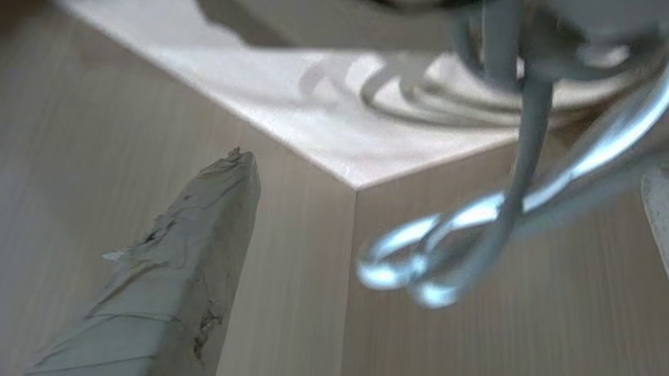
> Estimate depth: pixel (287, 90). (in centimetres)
18.2 cm.
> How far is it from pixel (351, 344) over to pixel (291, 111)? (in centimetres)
9.7 cm.
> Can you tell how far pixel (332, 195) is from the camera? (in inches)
8.6 in.
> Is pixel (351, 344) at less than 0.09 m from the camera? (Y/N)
N.
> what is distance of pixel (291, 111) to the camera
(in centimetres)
19.0 cm.
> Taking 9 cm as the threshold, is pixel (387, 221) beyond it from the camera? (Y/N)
Y.
